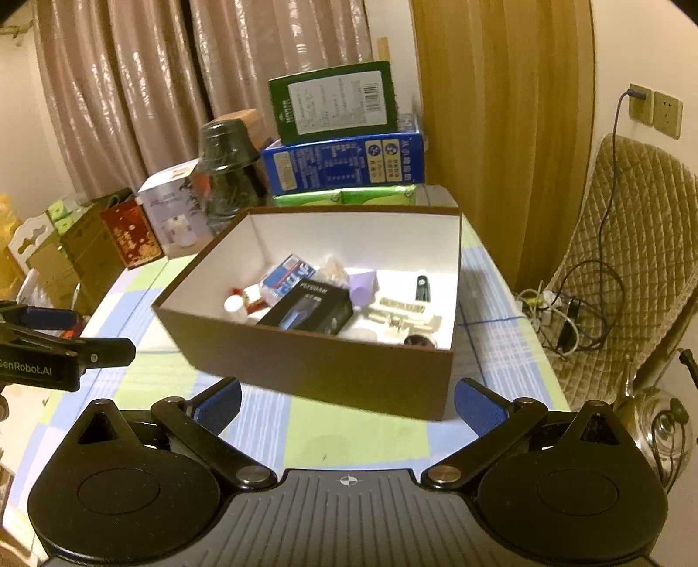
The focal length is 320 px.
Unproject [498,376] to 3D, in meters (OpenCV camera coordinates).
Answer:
(0.173, 0.085, 0.340)

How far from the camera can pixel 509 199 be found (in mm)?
770

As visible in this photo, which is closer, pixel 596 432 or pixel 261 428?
pixel 596 432

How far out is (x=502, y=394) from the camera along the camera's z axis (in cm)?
32.3

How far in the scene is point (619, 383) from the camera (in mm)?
543

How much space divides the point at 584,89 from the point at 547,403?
2.677ft

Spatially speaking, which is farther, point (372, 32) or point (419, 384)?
point (372, 32)

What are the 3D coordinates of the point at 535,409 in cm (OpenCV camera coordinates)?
(5.3, 3.1, 7.9)

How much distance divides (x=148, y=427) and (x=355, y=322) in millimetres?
372

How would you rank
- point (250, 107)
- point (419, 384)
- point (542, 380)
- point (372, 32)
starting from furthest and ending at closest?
point (250, 107), point (372, 32), point (542, 380), point (419, 384)

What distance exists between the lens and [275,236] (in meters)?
0.53

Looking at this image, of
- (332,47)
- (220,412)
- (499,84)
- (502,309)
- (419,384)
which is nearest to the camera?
(220,412)

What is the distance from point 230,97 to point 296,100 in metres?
1.14

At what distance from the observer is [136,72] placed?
41.04 inches

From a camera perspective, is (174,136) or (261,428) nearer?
(261,428)

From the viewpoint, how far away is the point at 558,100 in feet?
1.90

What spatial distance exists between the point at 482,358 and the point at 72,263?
136.9 cm

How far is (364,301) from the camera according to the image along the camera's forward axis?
0.42m

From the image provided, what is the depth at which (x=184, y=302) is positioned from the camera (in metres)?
0.40

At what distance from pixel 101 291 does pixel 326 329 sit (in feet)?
4.05

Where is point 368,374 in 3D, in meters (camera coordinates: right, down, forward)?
(0.018, 0.064, 0.285)

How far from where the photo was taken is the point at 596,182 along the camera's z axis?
60.2cm

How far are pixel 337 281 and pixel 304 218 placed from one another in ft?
0.38
